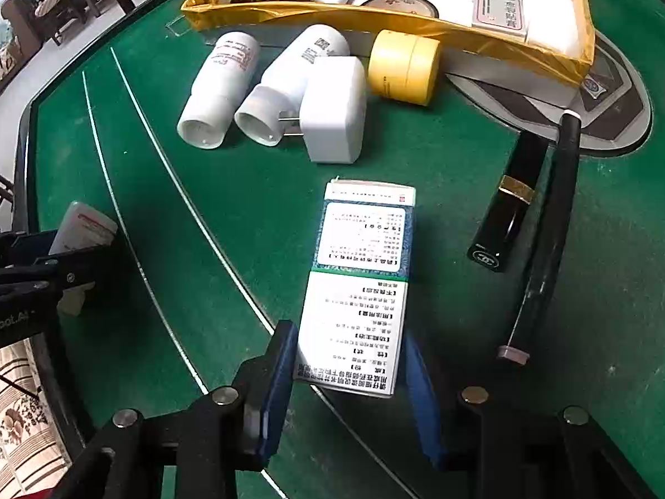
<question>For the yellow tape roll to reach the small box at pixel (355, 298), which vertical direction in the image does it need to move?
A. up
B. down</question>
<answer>B</answer>
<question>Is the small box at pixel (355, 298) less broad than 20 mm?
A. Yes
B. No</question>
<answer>B</answer>
